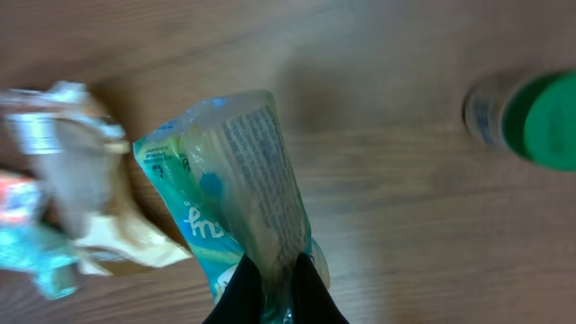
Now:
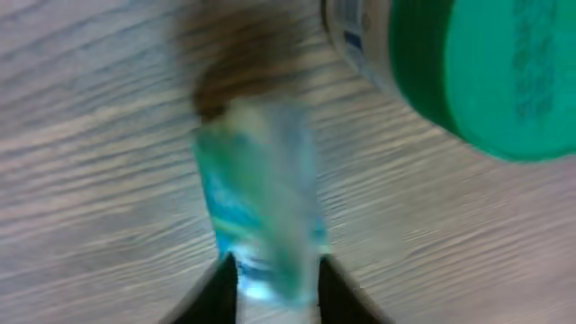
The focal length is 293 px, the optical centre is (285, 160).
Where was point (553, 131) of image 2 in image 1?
[564, 161]
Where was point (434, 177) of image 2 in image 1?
[509, 213]
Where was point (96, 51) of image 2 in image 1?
[357, 107]
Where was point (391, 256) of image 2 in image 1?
[472, 266]
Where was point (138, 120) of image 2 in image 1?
[360, 139]
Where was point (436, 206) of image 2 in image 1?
[509, 235]
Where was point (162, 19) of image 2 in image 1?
[390, 99]
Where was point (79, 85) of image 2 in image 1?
[343, 119]
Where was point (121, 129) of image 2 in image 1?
[350, 142]
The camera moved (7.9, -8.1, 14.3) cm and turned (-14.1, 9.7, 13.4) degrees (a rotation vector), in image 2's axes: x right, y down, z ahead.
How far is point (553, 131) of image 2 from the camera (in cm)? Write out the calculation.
Same point in image 1: (564, 161)
Lens distortion: small
Without the rotation = (564, 161) rotated by (14.1, -9.7, -13.4) degrees = (479, 38)
Disparity in y = 38 − 131 = -93 px
Pixels from centre = 38 − 160 = -122 px
Depth = (focal length × move down − pixels from centre × move ahead) / disparity = (293 × (-8.1) − (-122) × 14.3) / (-93) = (-2373.3 − (-1744.6)) / (-93) = -628.7 / (-93) = 6.8 cm
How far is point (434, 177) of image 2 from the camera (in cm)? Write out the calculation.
Same point in image 1: (509, 213)
Lens distortion: small
Without the rotation = (509, 213) rotated by (14.1, -9.7, -13.4) degrees = (438, 96)
Disparity in y = 96 − 177 = -81 px
Pixels from centre = 96 − 160 = -64 px
Depth = (focal length × move down − pixels from centre × move ahead) / disparity = (293 × (-8.1) − (-64) × 14.3) / (-81) = (-2373.3 − (-915.2)) / (-81) = -1458.1 / (-81) = 18.0 cm
